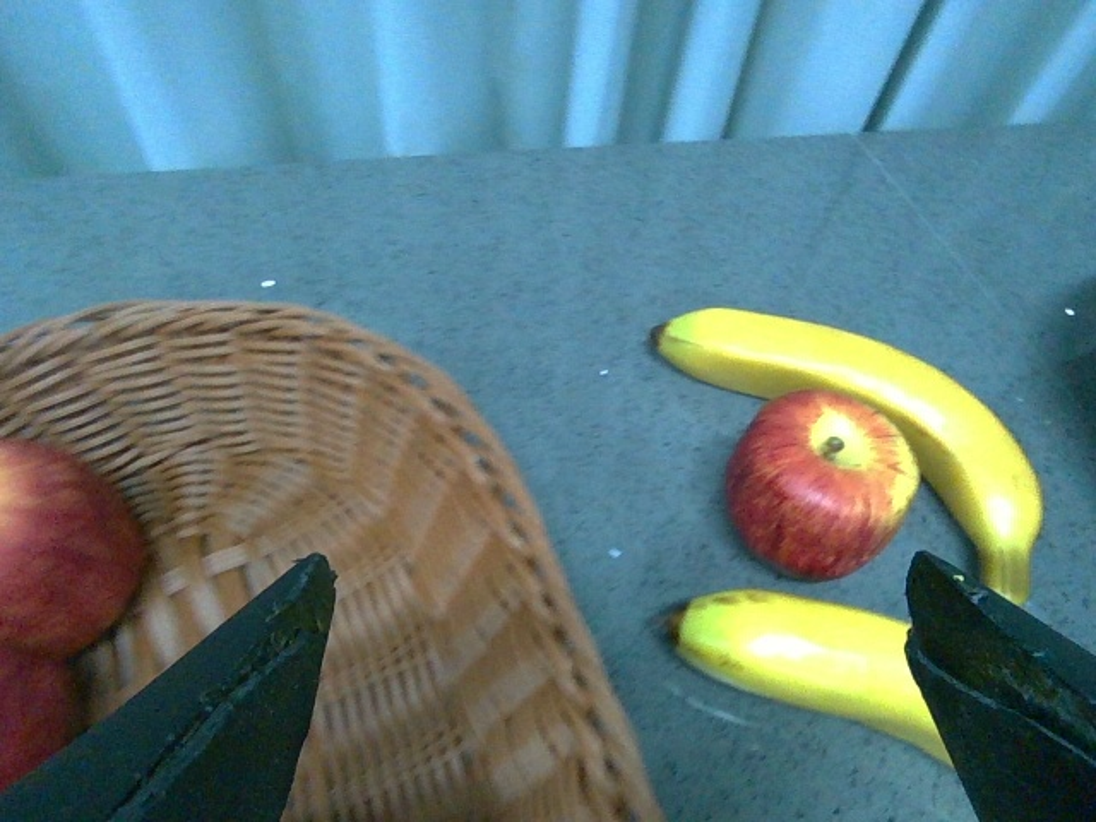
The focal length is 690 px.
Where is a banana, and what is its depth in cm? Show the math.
Location: (812, 655)
Edges: (803, 708), (840, 605)
Size in the image = sqrt((840 - 803)^2 + (708 - 605)^2) = 109 px
Real size ≈ 3.8 cm
Depth = focal length * real size / size in the image = 690 * 3.8 / 109 = 24.1 cm
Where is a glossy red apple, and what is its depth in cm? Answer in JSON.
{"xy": [40, 706], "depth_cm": 18.5}
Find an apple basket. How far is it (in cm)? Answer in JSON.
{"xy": [268, 435], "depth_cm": 27.6}
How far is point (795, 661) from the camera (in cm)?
23.0
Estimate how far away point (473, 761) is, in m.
0.218
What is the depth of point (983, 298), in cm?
40.4
